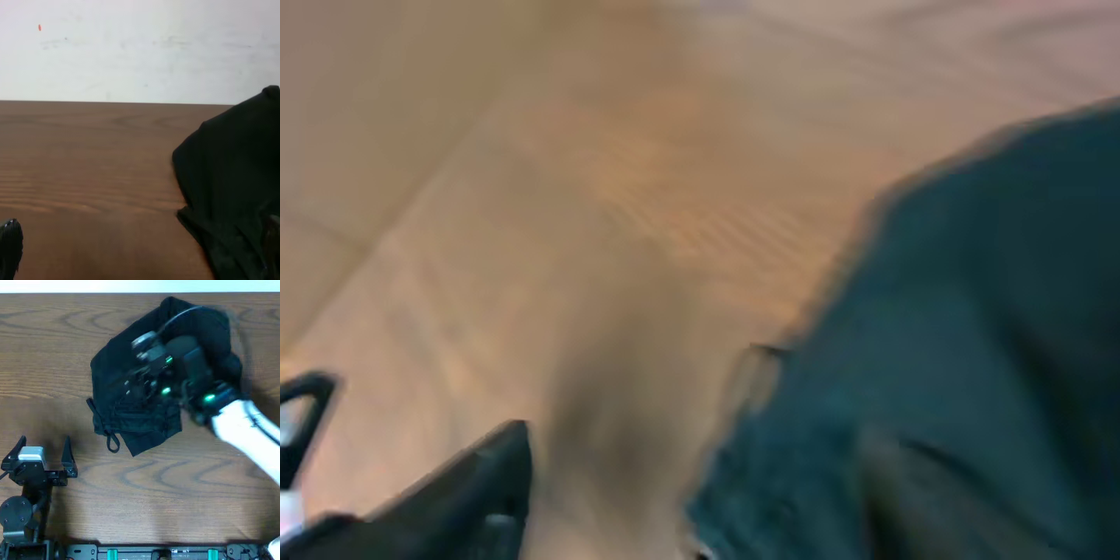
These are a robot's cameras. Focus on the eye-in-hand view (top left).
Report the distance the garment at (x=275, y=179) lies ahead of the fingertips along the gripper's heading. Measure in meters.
0.238 meters
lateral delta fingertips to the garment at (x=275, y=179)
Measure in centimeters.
20.5 centimeters right
